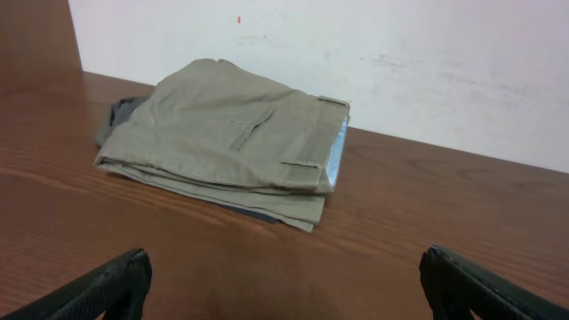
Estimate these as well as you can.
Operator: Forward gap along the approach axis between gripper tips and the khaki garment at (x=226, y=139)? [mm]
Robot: approximately 273 mm
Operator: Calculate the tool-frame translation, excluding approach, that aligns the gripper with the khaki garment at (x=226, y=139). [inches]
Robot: 3.0 in to the left / 2.6 in down
